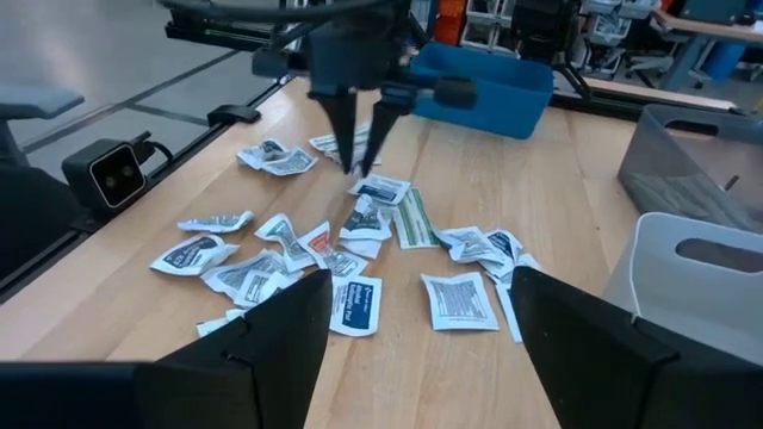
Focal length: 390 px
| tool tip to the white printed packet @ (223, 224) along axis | 0.203 metres. |
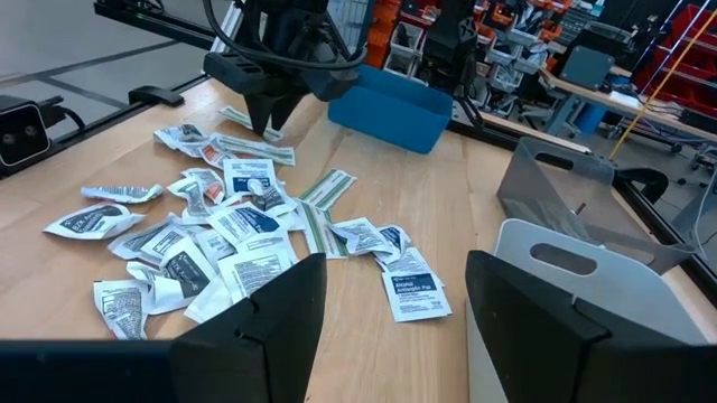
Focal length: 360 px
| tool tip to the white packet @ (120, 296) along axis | 0.106 metres. |
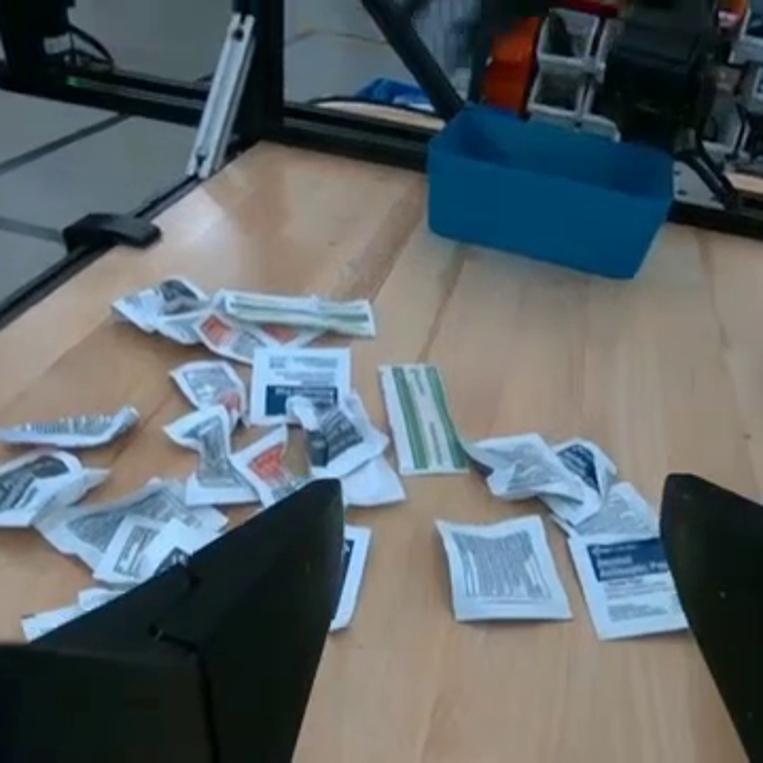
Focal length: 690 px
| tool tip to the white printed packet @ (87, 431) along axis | 0.192 metres. |
